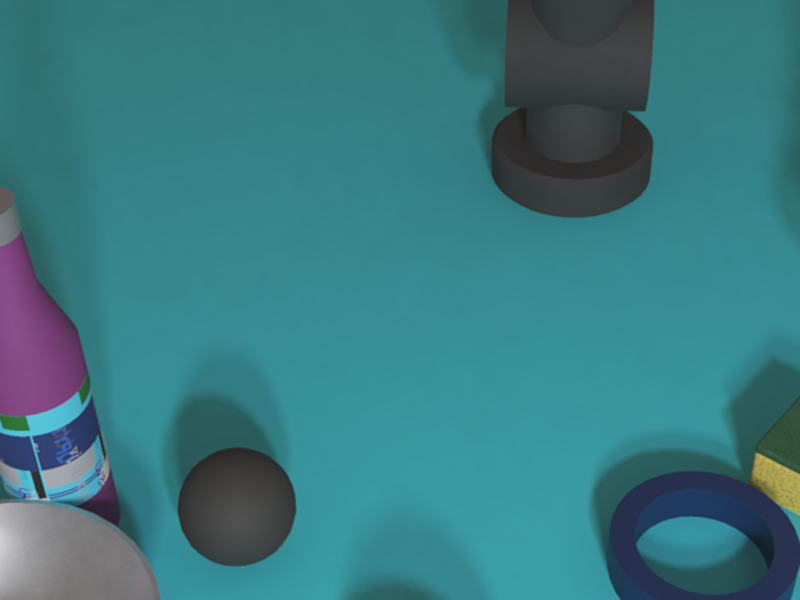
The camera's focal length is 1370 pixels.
the spot at (788, 491) vs the spot at (791, 50) closest - the spot at (788, 491)
distance from camera to the ball at (236, 507) - 29 in
the spot at (605, 130) observed depth - 40 in
the spot at (185, 544) range from camera - 31 in
depth of the spot at (527, 548) - 31 in
distance camera to the spot at (246, 441) - 34 in
